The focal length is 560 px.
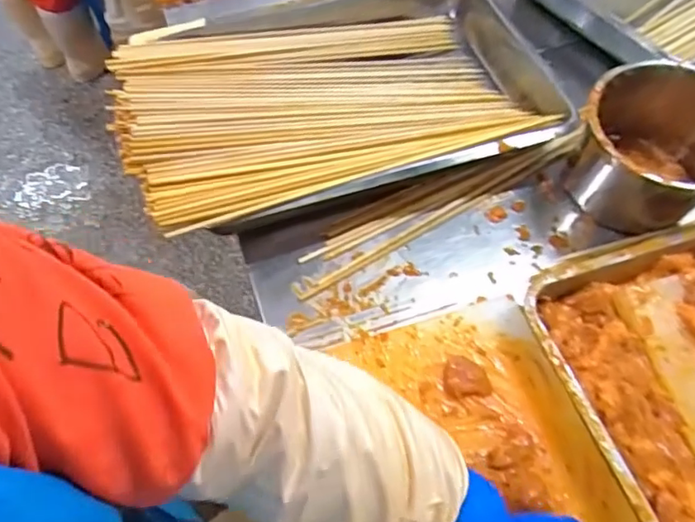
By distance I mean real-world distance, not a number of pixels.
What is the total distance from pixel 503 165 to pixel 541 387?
28.8 centimetres

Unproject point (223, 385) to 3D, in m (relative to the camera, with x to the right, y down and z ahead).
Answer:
(-0.066, 0.066, 0.293)

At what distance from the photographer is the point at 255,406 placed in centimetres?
29.7

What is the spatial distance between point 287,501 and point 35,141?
5.859 ft

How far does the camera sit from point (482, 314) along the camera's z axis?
613 millimetres

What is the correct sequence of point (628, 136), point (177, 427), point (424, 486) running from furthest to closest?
point (628, 136) → point (424, 486) → point (177, 427)

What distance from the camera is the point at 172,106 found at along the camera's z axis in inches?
25.26

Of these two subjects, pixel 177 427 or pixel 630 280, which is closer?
pixel 177 427

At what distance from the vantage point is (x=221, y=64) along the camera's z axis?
0.719 meters

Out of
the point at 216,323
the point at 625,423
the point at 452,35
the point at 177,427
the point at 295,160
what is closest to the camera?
the point at 177,427

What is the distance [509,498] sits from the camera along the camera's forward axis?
0.513 m

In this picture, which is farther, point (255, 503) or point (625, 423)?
point (625, 423)

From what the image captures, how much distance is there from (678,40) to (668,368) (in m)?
0.515

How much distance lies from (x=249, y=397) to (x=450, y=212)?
45.8 centimetres

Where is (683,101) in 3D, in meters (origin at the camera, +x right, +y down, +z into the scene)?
(0.379, -0.182, 0.654)

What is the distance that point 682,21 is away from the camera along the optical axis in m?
0.837

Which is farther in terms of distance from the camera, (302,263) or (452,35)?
(452,35)

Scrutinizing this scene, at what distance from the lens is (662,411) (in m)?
0.563

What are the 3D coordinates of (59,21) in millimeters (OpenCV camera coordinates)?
(-853, -708, 1575)

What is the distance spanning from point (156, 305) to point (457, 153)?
1.505 feet

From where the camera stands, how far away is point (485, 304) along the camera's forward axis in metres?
0.619

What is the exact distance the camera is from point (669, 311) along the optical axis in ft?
1.920

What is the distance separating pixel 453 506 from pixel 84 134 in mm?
1701
